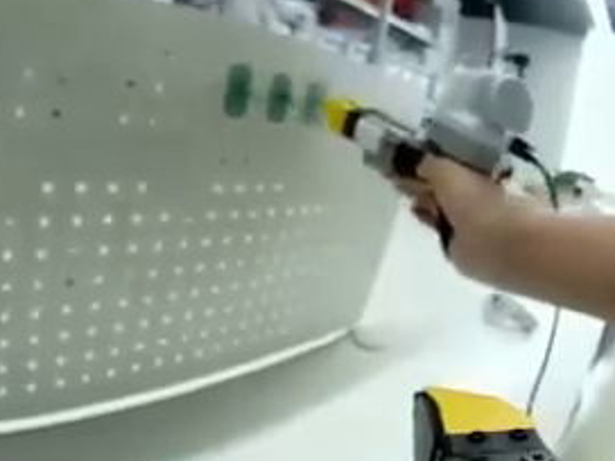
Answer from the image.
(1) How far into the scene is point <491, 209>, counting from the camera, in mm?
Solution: 340 millimeters.
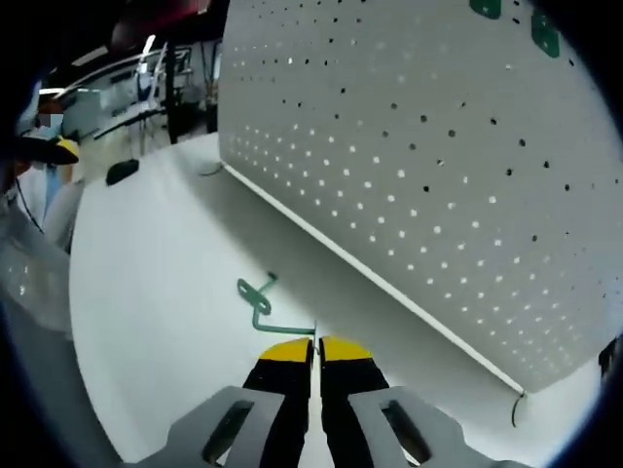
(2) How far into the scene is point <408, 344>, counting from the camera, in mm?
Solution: 182 millimeters.
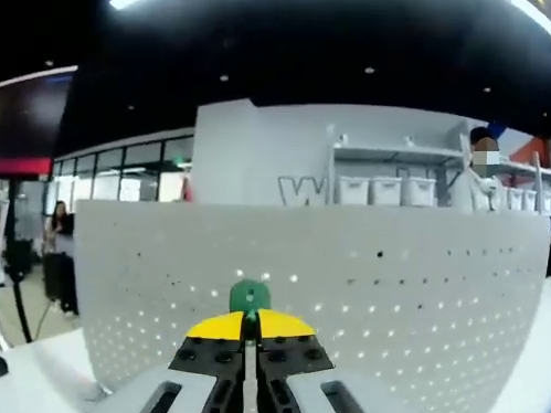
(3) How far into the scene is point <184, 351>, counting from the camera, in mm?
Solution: 64 millimeters.
